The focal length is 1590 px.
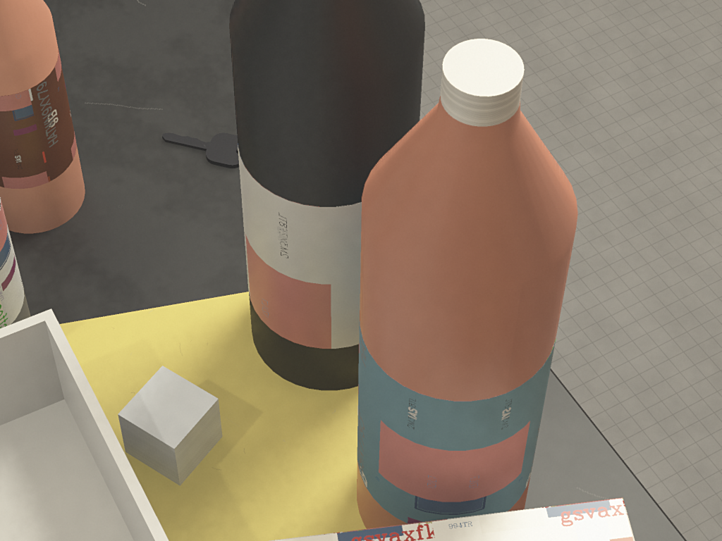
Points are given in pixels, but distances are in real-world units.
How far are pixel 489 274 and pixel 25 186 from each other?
0.377 m

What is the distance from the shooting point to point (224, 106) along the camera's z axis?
1001mm

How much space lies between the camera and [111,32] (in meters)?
1.041

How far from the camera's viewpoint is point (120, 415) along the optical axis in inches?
32.02

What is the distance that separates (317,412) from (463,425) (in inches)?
7.01

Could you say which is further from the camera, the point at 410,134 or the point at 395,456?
the point at 395,456

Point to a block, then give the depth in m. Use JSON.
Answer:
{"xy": [170, 425], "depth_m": 0.810}

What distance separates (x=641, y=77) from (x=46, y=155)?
1.415 meters

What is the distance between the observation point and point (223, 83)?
101.3cm

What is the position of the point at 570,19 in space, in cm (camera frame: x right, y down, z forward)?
(29.7, -35.5, 224.4)

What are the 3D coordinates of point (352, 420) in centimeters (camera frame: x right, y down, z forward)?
(-0.5, 8.1, 85.6)

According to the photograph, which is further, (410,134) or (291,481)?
(291,481)

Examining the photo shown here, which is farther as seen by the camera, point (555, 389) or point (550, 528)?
point (555, 389)

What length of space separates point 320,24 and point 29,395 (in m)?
0.288

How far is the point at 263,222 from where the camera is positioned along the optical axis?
2.545 feet

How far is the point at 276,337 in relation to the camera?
84.6 centimetres

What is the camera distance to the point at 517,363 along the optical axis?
66.8 centimetres

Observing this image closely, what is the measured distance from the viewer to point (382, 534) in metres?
0.718
